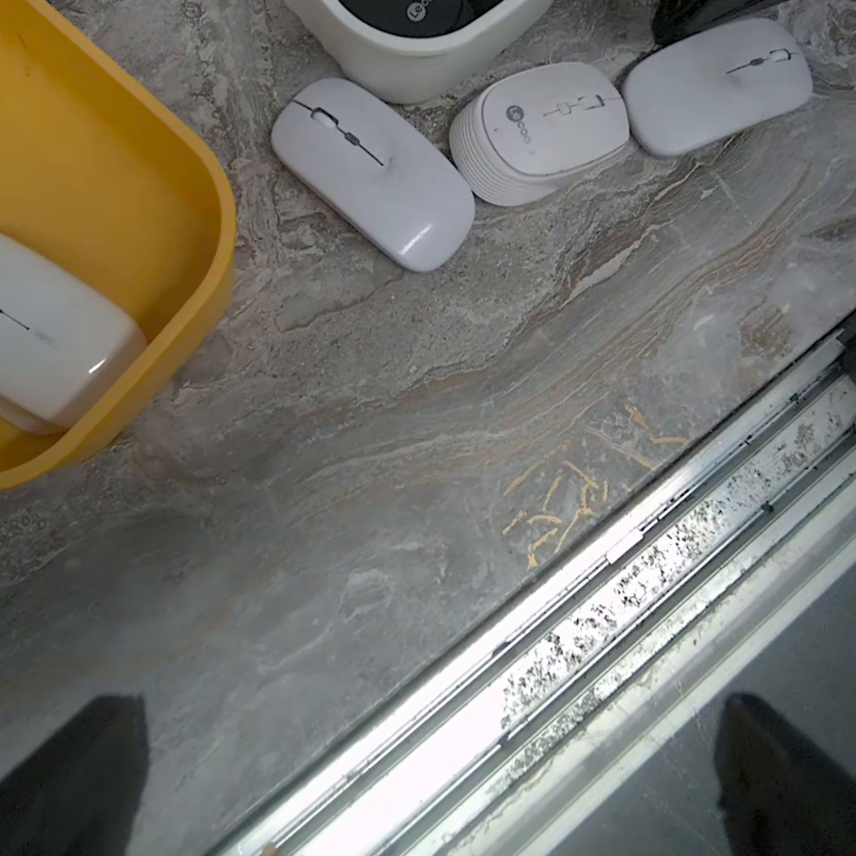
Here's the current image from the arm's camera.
Q1. Taking horizontal pixel position as a number rising toward the right, does the ribbed white mouse at [541, 132] score lower than the end white mouse at [717, 82]?
Options: no | yes
A1. yes

Q2. If x were measured leftward from the right edge, which of the single white mouse at [18, 321] and the image centre would have the higher x, the centre or the object?
Options: the centre | the object
A2. the object

Q3. If things can only be pushed leftward in the camera's view, which of the long white mouse at [370, 173] or the end white mouse at [717, 82] should be pushed to widen the gap between them?
Options: the long white mouse | the end white mouse
A3. the long white mouse

Q4. From the camera's angle, does the long white mouse at [370, 173] head right if it's pushed away from the ribbed white mouse at [541, 132]?
Options: yes | no
A4. no

Q5. To drag a selection box from the center of the long white mouse at [370, 173] to the center of the single white mouse at [18, 321] in top-origin pixel coordinates, would the y displacement be negative or positive?
Options: positive | negative
A5. positive

Q6. Which edge of the photo, right or left, is the single white mouse at [18, 321] farther from?
Options: left | right
A6. right

